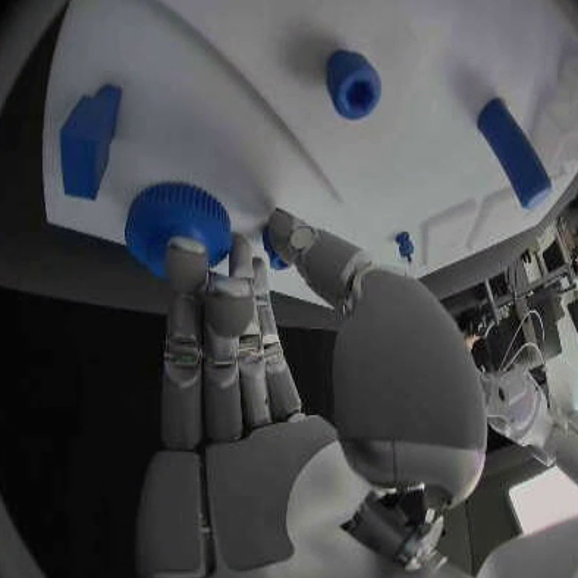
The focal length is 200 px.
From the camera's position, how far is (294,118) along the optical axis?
68mm

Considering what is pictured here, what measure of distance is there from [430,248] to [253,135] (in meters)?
0.19

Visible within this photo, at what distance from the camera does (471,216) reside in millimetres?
129

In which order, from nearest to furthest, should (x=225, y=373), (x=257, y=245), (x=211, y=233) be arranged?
1. (x=225, y=373)
2. (x=211, y=233)
3. (x=257, y=245)

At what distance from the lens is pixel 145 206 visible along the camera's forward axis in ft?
0.26

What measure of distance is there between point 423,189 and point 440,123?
4.8 centimetres

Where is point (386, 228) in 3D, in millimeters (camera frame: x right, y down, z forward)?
(79, -41, 148)

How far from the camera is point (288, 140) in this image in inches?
3.08

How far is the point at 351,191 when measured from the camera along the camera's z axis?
0.11 m

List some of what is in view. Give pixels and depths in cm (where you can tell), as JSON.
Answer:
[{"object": "blue gear", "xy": [176, 220], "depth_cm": 8.3}, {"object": "cylinder", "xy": [514, 151]}, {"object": "block", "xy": [88, 135]}]

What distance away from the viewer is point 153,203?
0.08 m

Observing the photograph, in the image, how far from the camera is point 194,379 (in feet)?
0.23

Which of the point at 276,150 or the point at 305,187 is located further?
the point at 305,187

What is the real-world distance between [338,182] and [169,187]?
0.282 ft

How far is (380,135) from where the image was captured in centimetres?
7.6

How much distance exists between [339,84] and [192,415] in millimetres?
98

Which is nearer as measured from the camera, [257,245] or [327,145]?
[327,145]

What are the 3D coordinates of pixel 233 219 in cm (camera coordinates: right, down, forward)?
(-3.4, -3.4, 11.7)
